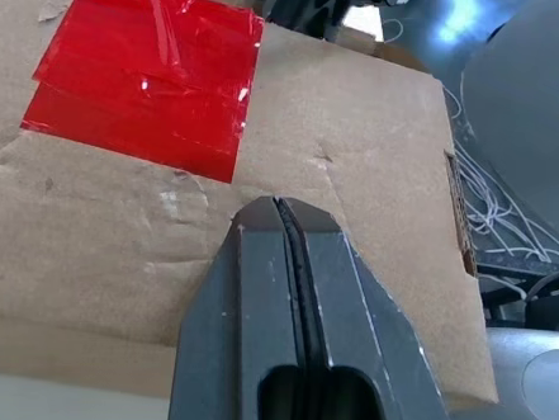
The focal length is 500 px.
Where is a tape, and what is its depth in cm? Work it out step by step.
Pixel: (148, 71)
Opposite edges: (50, 44), (249, 99)
Span in pixels = sqrt((249 - 50)**2 + (99 - 44)**2) = 206 px
Real span ~ 4.8 cm
Depth = focal length * real span / span in pixels = 500 * 4.8 / 206 = 11.7 cm
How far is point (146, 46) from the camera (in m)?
0.122
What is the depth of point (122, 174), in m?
0.099
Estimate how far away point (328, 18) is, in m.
0.145
